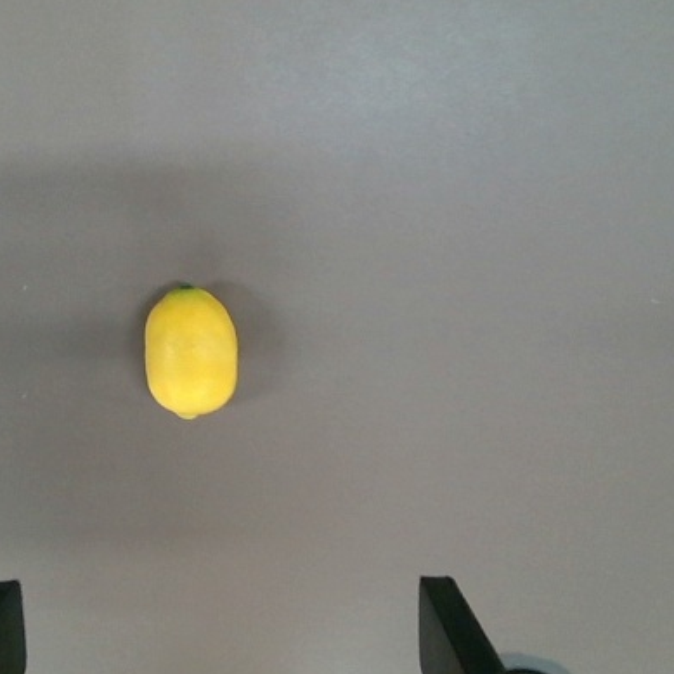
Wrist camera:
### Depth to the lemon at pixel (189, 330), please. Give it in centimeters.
43.1 centimeters

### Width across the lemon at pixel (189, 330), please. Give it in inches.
2.3 inches

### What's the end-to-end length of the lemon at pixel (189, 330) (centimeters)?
8.9 centimeters

